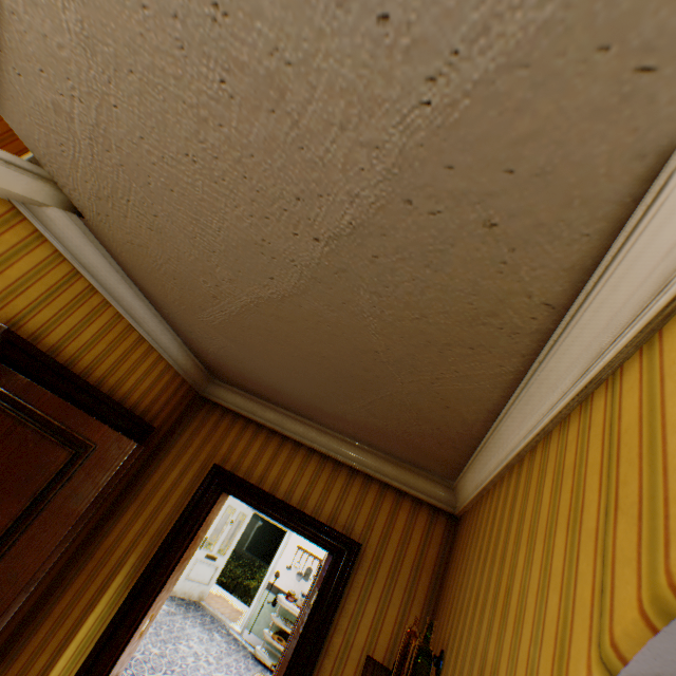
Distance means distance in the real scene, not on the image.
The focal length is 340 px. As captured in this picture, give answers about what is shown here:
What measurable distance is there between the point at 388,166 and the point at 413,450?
7.76ft

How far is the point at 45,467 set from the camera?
1859mm

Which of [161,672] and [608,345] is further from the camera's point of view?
[161,672]

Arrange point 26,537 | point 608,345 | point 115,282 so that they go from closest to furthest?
point 608,345 < point 26,537 < point 115,282

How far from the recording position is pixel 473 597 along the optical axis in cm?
161

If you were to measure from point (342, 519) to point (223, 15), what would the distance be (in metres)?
3.38

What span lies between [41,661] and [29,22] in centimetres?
428

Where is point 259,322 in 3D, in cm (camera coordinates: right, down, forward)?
(-52, -10, 224)

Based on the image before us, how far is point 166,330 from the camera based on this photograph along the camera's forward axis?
3.17 metres

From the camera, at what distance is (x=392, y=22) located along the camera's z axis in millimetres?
743

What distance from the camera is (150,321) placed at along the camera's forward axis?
3031 mm

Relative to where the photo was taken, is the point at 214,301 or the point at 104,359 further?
the point at 104,359

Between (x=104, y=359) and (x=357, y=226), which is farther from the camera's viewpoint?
(x=104, y=359)

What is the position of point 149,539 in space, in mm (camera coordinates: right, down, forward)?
(-1788, 1908, 3205)

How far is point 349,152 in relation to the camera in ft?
3.36

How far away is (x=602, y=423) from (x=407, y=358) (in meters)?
0.94

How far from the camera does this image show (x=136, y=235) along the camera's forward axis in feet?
6.75

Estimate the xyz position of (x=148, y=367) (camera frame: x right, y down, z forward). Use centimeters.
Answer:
(-180, 28, 321)

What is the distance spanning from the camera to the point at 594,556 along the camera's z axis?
2.44ft

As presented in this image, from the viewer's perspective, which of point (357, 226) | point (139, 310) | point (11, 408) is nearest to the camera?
point (357, 226)

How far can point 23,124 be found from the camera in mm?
1686

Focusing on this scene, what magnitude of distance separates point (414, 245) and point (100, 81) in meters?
1.30

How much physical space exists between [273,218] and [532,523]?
1.50 metres
